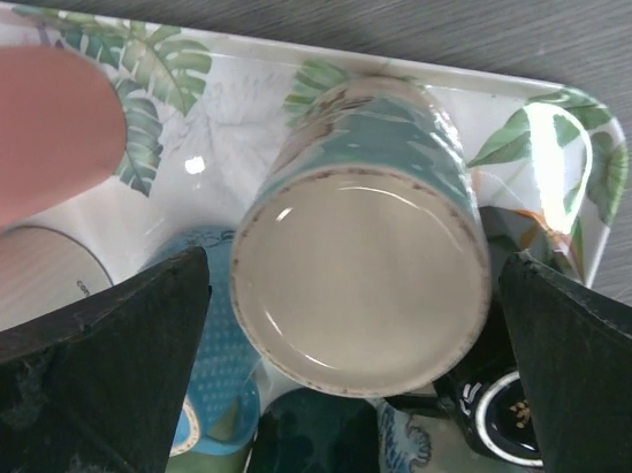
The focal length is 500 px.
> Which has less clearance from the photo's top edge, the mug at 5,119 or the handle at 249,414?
The mug.
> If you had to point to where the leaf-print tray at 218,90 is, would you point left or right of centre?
Left.
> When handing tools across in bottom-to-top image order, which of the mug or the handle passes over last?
The mug.
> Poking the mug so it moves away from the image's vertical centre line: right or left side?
Right.
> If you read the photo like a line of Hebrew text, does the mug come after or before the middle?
After.
